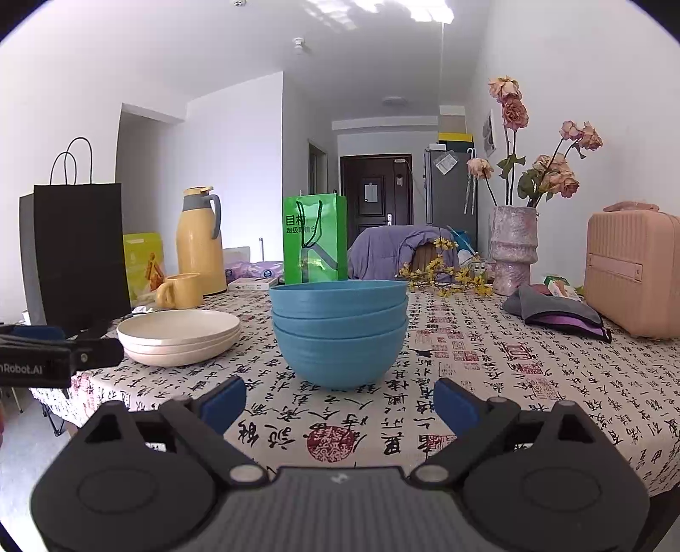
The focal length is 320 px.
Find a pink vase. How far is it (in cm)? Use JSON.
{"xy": [515, 229], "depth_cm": 70.7}
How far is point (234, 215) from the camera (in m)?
3.22
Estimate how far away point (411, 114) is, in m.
4.01
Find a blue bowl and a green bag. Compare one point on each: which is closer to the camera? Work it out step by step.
Blue bowl: pixel (329, 363), depth ~ 29.1 cm
Green bag: pixel (315, 221), depth ~ 88.7 cm
Depths: 29.1 < 88.7
Closer: blue bowl
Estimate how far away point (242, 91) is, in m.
2.85
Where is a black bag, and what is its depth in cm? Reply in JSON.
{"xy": [79, 259], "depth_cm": 50.5}
